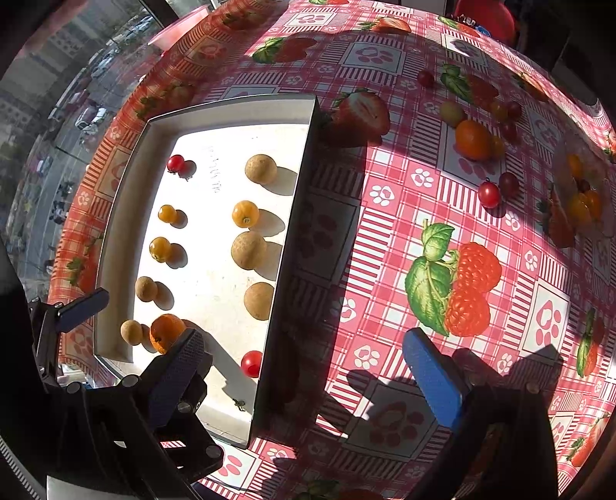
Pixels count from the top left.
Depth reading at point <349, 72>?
7.9 in
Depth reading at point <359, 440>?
6.0 in
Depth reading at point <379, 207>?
6.9 in
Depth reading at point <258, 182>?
7.1 in
